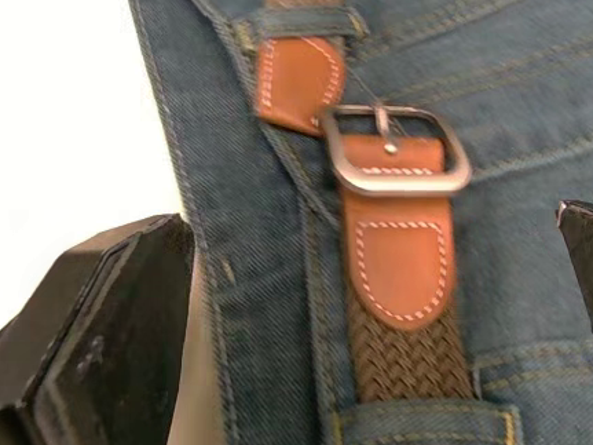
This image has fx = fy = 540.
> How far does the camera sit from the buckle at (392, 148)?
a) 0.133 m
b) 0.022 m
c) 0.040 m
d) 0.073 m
a) 0.133 m
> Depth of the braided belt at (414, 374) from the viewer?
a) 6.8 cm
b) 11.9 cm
b) 11.9 cm
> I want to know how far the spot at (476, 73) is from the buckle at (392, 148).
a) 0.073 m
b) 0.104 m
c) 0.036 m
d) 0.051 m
d) 0.051 m
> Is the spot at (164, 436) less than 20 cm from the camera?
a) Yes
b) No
a) Yes
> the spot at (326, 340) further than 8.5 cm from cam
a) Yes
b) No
a) Yes
